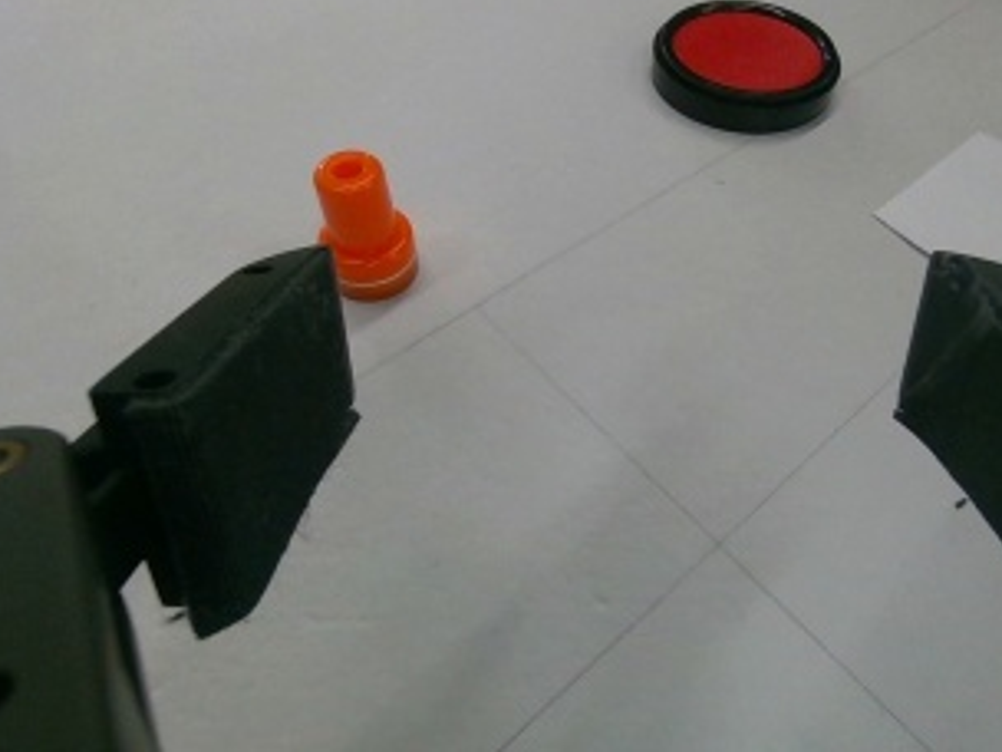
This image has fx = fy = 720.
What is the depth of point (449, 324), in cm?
19.7
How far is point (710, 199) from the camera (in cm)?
23.1
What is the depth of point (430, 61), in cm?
27.3
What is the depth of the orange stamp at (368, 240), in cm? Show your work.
True size ≈ 4.0 cm
Endpoints: (333, 157), (393, 296)
Size in pixels = √((393 - 333)² + (296 - 157)²) = 151 px
Distance = focal length · true size / size in pixels = 720 · 4.0 / 151 = 19.1 cm
